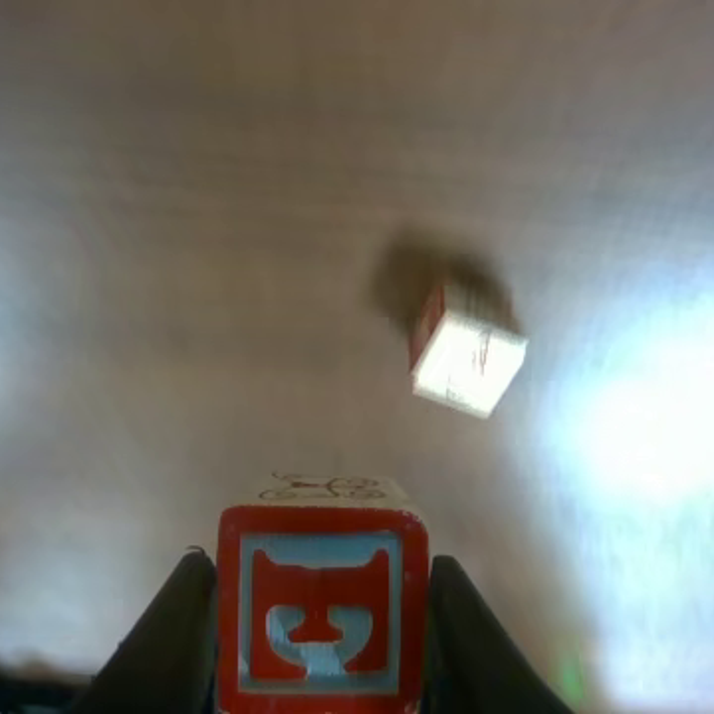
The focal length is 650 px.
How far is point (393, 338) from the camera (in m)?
0.260
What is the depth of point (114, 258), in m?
0.256
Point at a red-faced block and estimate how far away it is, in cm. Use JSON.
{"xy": [322, 546], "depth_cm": 8.7}
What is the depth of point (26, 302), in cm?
27.1
